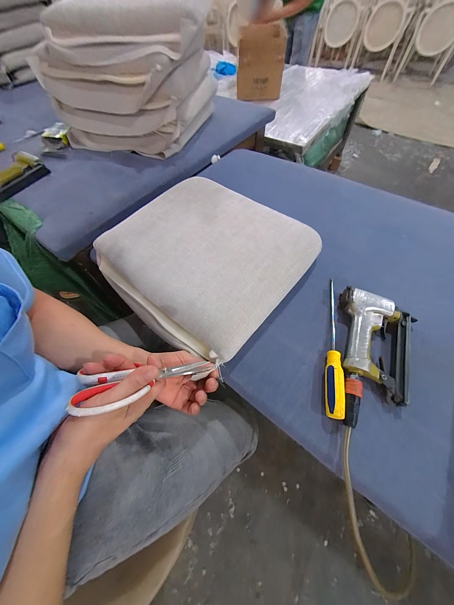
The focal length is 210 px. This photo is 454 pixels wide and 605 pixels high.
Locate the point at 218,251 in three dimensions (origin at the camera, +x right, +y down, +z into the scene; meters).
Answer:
(-0.020, -0.113, 0.472)

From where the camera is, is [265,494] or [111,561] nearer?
[111,561]

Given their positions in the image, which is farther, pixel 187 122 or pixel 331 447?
pixel 187 122

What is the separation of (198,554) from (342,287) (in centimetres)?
106.9

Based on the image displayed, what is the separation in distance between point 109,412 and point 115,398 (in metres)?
0.01

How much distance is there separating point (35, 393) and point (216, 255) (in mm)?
367

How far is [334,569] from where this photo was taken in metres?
0.74

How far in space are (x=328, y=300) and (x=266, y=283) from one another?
6.19 inches

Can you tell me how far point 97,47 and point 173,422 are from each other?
101.0cm

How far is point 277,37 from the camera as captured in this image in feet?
3.79

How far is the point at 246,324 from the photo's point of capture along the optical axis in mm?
393

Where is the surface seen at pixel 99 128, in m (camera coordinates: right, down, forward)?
(-0.445, -0.605, 0.738)

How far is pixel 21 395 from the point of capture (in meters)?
0.25

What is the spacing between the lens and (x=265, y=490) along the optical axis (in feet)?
2.81

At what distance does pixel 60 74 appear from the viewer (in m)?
0.65

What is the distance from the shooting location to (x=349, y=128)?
1.66 m

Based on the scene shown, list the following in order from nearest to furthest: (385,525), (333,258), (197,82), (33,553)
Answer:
(33,553) → (333,258) → (197,82) → (385,525)

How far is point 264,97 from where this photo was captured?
4.554 ft

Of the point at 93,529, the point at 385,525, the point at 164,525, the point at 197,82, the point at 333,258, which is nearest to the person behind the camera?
the point at 93,529

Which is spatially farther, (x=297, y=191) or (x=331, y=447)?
(x=297, y=191)

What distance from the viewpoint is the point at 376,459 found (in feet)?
1.06

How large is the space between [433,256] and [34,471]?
790mm

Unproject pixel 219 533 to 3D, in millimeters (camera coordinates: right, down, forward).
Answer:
(-29, 872, 800)
